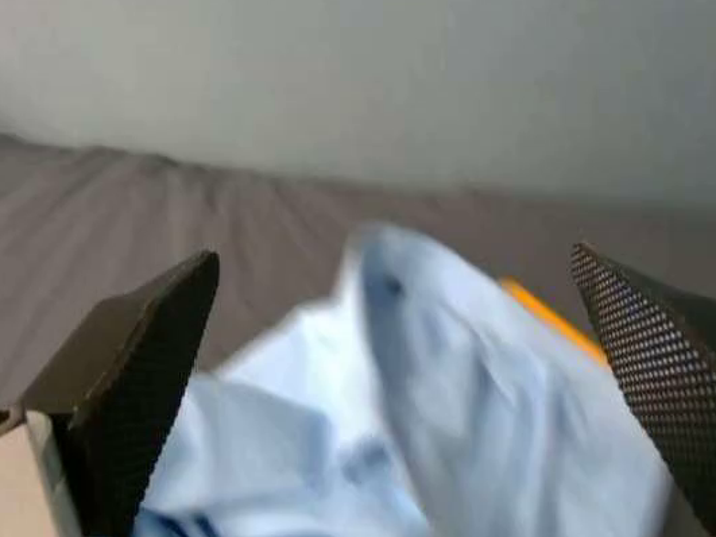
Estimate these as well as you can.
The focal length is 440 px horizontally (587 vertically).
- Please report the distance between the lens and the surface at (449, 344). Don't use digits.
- Fourteen inches
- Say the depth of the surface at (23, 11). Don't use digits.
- Twenty-eight inches
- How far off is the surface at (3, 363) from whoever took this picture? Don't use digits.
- Twenty-one inches
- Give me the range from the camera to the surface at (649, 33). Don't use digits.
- Thirteen inches
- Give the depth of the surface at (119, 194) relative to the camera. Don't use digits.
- Twenty-seven inches
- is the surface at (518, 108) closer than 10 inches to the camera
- No
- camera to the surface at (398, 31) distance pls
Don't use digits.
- Seventeen inches
